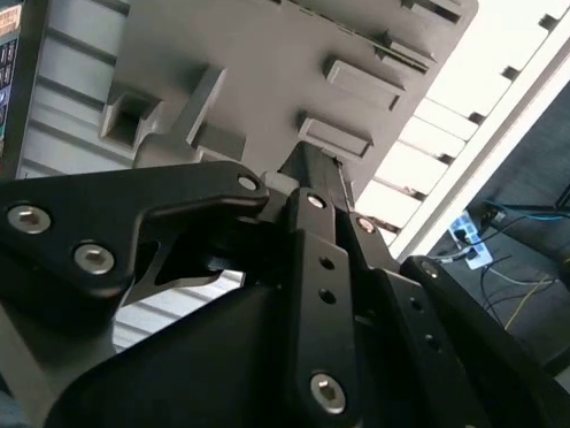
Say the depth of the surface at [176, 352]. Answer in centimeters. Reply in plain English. I'd estimate 7.0cm.
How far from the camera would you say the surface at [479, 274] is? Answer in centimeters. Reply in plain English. 150.8cm.
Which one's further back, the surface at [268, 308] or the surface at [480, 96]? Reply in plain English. That's the surface at [480, 96].
